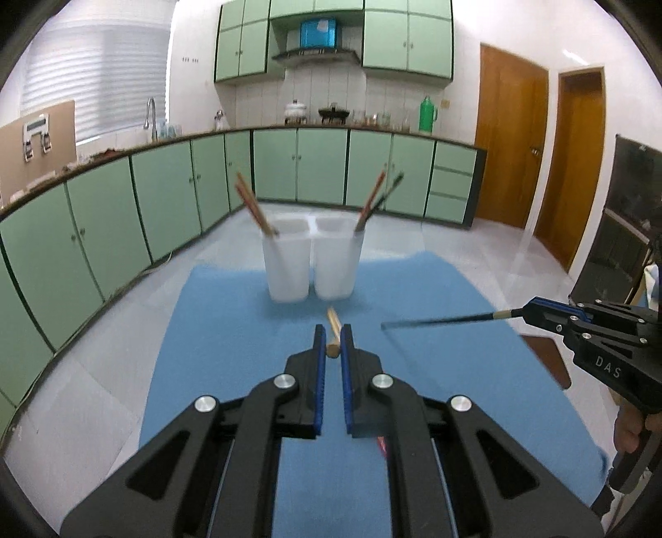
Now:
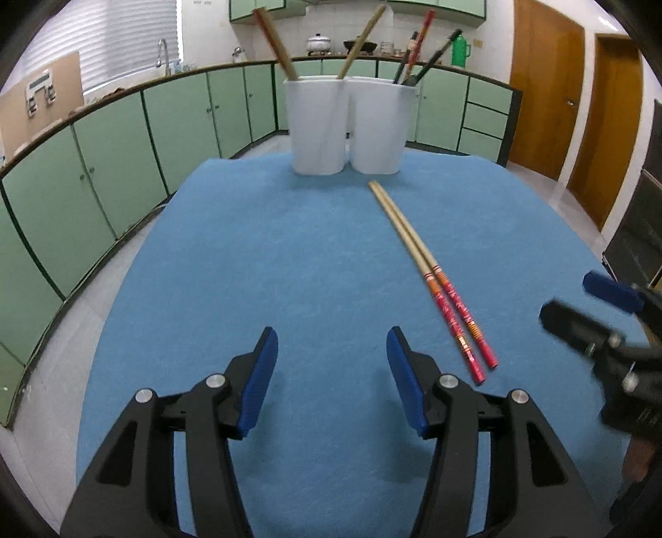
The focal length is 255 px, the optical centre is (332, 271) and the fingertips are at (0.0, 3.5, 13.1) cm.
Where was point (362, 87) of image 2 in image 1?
[322, 240]
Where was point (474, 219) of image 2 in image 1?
[417, 330]
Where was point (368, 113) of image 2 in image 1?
[327, 257]
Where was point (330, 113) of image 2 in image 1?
[297, 259]
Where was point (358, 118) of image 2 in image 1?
[319, 260]
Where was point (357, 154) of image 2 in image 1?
[318, 284]
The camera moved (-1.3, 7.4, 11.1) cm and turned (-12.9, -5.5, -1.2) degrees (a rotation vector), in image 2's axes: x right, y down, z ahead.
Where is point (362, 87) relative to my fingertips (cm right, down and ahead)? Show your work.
Same point in image 1: (322, 240)
Lens distortion: too large to triangulate
Estimated depth ≈ 21.7 cm
Right of the camera ≈ 3.1 cm
Down from the camera ≈ -19.5 cm
Offset = (right, down, depth) - fingertips = (3.1, -19.5, 21.7) - (0.0, 3.5, 13.1) = (3.1, -23.0, 8.6) cm
Would the fingertips close on that exact spot? no
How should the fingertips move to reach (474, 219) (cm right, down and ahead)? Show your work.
Same point in image 1: (417, 330)
Lens distortion: too large to triangulate
Estimated depth ≈ 24.1 cm
Right of the camera ≈ 15.3 cm
Down from the camera ≈ -5.6 cm
Offset = (right, down, depth) - fingertips = (15.3, -5.6, 24.1) - (0.0, 3.5, 13.1) = (15.3, -9.1, 11.0) cm
Would the fingertips close on that exact spot? no
